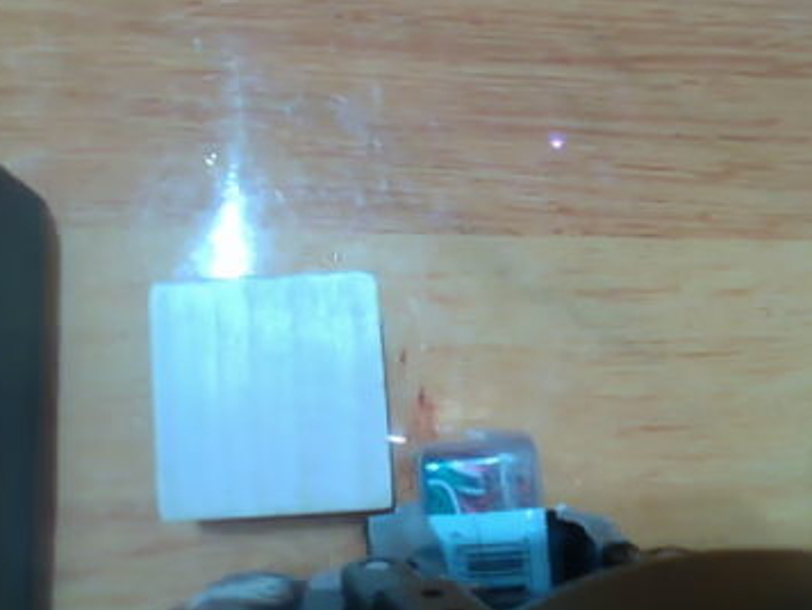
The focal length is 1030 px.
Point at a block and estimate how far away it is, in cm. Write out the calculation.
Pixel: (271, 408)
Opposite edges: (262, 279), (276, 516)
Span in pixels = √((276 − 262)² + (516 − 279)²) = 237 px
True span ≈ 4.9 cm
Depth = focal length × true span ÷ span in pixels = 1030 × 4.9 ÷ 237 = 21.3 cm
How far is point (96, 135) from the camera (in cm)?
27.0
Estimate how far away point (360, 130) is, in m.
0.270
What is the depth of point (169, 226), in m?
0.267
